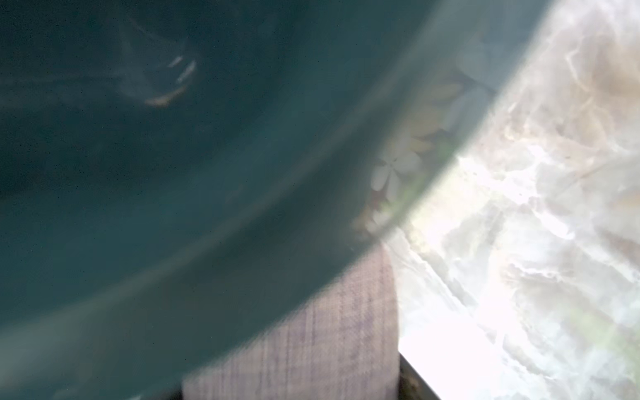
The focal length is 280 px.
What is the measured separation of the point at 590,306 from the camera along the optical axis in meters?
0.15

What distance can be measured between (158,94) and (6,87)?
0.04 meters

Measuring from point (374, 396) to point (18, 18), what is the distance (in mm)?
122

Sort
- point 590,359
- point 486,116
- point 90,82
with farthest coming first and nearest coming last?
point 590,359, point 486,116, point 90,82

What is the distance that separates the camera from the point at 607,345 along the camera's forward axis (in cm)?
16.3

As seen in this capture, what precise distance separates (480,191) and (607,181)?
0.221ft

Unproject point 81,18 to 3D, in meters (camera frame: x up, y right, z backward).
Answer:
(0.042, -0.059, -0.064)

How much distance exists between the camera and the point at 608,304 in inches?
6.16

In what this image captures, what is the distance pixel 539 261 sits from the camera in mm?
135

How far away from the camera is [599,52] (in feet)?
0.41

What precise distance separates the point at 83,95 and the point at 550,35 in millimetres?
156

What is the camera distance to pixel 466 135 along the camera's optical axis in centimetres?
11.1

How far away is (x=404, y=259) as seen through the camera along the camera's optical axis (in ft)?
0.37

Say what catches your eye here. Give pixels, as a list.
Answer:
- lavender glasses case (293,374)

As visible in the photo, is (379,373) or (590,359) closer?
(379,373)

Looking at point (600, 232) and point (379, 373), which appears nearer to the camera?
point (379, 373)

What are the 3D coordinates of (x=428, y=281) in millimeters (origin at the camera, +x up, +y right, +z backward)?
(-31, 43, -118)

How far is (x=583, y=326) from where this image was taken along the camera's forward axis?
15.4cm
